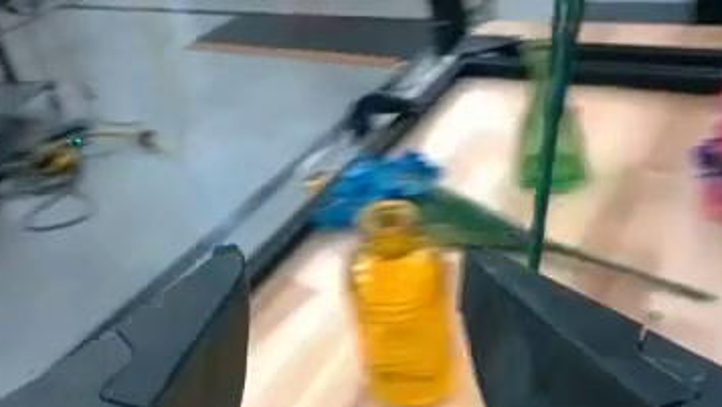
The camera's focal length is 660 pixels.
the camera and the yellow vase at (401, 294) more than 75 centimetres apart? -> No
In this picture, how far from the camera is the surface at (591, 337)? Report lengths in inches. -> 3.0 inches
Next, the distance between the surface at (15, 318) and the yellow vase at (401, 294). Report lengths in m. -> 1.906 metres
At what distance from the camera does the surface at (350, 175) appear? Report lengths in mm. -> 605 millimetres
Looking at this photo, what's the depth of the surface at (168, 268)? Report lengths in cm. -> 202.3 centimetres
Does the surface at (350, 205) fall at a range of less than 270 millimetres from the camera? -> No
